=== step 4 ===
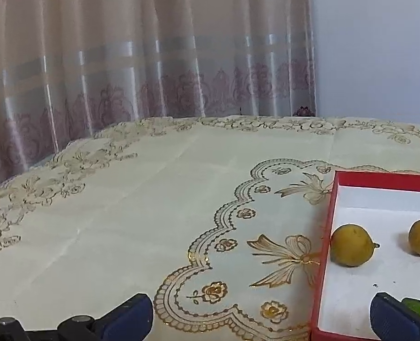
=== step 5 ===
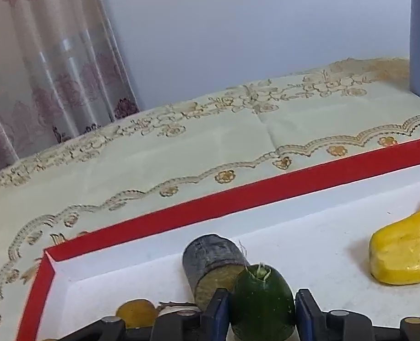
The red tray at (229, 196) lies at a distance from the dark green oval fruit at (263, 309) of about 10.7 centimetres.
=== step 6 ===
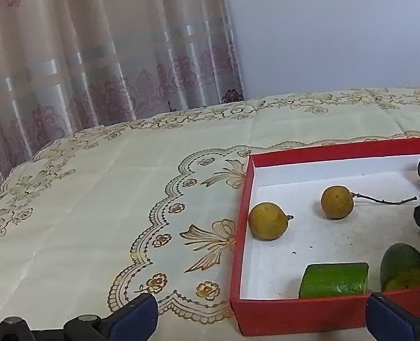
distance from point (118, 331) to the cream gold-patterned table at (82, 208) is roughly 32.1 centimetres
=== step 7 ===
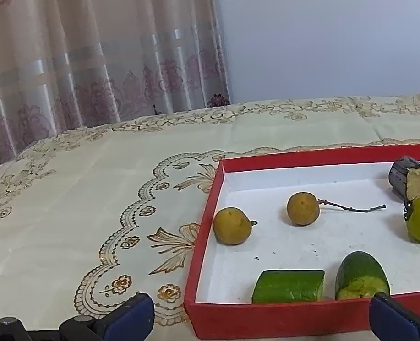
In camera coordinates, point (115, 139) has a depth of 59.3 centimetres.
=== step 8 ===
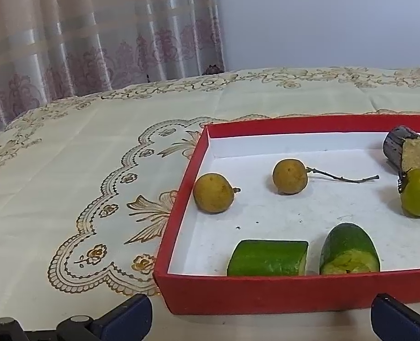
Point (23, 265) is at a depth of 24.4 centimetres.
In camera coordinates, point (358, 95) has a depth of 44.8 centimetres.
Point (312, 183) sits 26.8 centimetres from the camera.
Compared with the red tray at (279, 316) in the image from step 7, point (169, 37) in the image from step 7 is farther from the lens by 102.8 centimetres.
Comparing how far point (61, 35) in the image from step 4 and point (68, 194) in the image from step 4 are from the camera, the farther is point (61, 35) in the image from step 4.
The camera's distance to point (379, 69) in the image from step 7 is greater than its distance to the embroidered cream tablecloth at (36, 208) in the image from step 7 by 66.5 centimetres.
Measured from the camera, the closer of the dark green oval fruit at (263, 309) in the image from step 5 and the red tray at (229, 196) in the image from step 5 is the dark green oval fruit.
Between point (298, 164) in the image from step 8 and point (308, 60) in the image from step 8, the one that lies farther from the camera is point (308, 60) in the image from step 8.
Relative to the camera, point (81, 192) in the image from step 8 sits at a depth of 32.9 centimetres.
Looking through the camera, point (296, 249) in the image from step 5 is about 20.7 centimetres away.
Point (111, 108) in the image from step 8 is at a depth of 54.9 centimetres.
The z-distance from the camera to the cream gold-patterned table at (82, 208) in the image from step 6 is 39.7 centimetres.
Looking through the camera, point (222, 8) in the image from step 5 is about 102.9 centimetres away.
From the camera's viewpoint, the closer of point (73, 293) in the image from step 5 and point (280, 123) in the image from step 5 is point (73, 293) in the image from step 5.
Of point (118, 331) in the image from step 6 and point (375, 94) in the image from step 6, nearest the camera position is point (118, 331) in the image from step 6.
